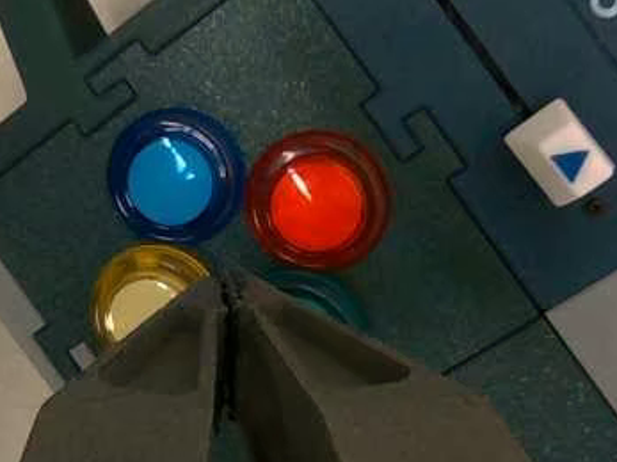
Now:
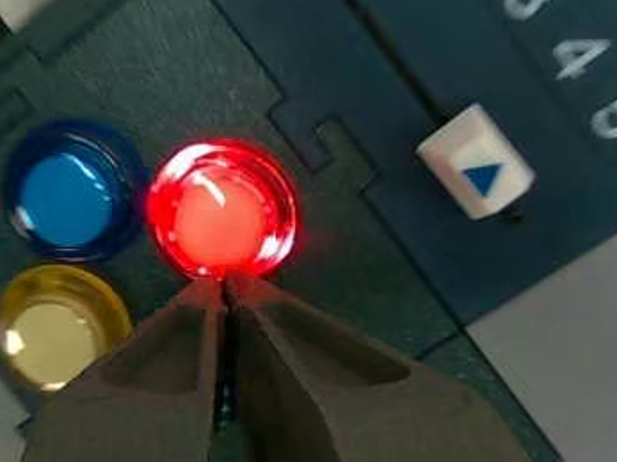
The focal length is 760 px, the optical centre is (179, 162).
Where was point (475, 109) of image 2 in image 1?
[560, 102]
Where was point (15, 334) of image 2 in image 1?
[111, 311]
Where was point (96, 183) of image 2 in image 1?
[197, 169]
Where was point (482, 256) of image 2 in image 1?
[564, 243]
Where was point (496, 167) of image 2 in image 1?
[584, 153]
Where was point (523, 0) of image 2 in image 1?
[605, 3]
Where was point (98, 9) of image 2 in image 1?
[204, 6]
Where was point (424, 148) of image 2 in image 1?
[512, 136]
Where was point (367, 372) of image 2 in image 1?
on the gripper
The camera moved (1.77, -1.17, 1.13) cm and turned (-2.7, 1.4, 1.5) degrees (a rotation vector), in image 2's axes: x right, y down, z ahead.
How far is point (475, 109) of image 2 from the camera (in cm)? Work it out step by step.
Same point in image 1: (560, 102)
Lens distortion: small
Corrected for the turn = (560, 102) rotated by (2.7, -1.4, -1.5) degrees = (537, 57)
Parallax in x = 537 - 475 = 62 px
Pixels from centre = 537 - 179 = 358 px
Depth = (focal length × move right - pixels from centre × move ahead) / parallax = (760 × 1.77 - 358 × 1.13) / 62 = (1345.2 - 404.54) / 62 = 940.66 / 62 = 15.2 cm
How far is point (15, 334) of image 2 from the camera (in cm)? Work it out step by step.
Same point in image 1: (111, 311)
Lens distortion: small
Corrected for the turn = (111, 311) rotated by (2.7, -1.4, -1.5) degrees = (96, 276)
Parallax in x = 96 - 15 = 81 px
Pixels from centre = 96 - 179 = -83 px
Depth = (focal length × move right - pixels from centre × move ahead) / parallax = (760 × 1.77 - (-83) × 1.13) / 81 = (1345.2 - (-93.79)) / 81 = 1438.99 / 81 = 17.8 cm
